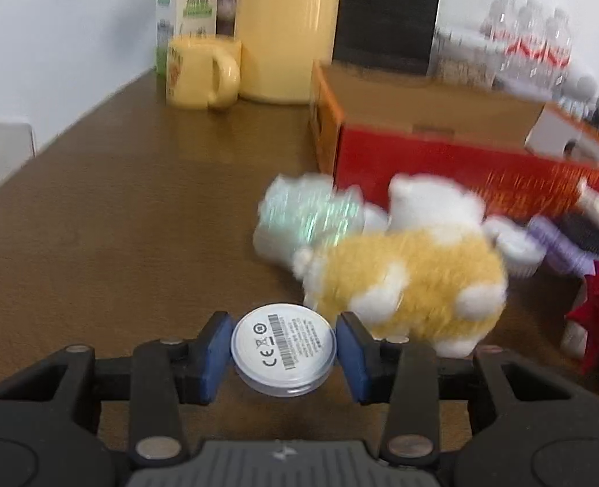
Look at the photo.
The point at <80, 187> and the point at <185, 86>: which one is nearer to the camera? Pretty sure it's the point at <80, 187>.
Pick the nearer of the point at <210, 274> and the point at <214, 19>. The point at <210, 274> is closer.
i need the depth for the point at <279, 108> 20.7 inches, roughly.
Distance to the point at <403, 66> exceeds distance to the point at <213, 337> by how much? The point at <403, 66> is farther by 20.7 inches.
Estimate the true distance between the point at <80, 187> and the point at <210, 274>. approx 6.1 inches
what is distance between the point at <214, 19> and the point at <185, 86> Straight line: 6.9 inches.
